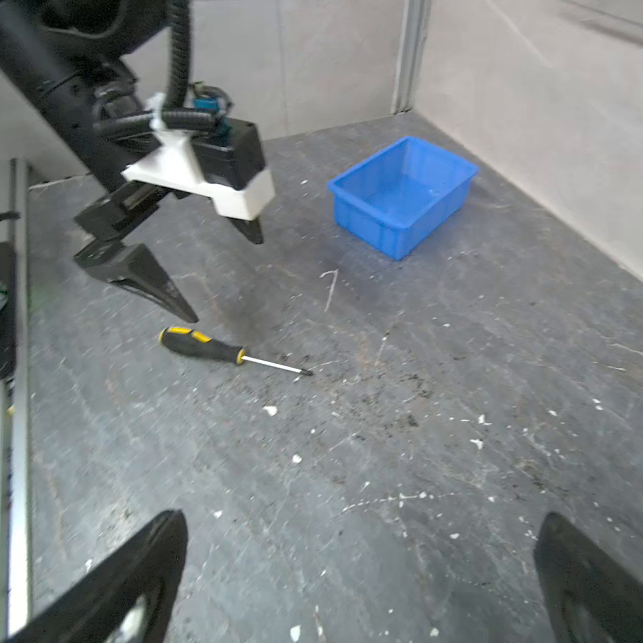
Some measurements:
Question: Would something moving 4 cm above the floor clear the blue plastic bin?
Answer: nope

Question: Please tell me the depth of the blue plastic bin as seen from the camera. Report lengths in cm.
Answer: 55.8

